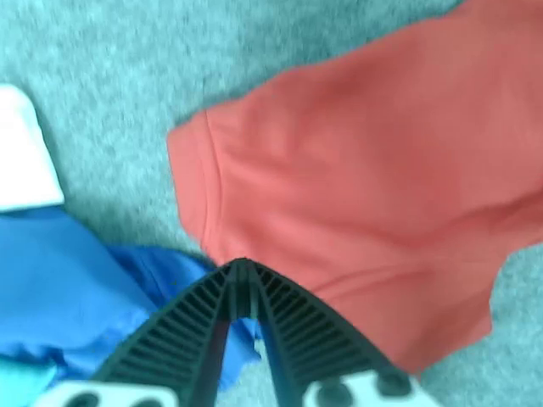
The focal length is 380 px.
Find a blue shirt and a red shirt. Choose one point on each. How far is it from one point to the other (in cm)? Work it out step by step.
Blue shirt: at (59, 289), depth ≈ 19.0 cm
Red shirt: at (365, 170), depth ≈ 22.4 cm
Gap across the image ≈ 17.1 cm
Depth gap = 22.4 - 19.0 = 3.4 cm
Distance = √(gap across the image² + depth gap²) = √(17.1² + 3.4²) = 17.4 cm
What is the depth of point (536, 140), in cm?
21.5
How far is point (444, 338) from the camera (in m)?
0.24
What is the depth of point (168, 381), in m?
0.08
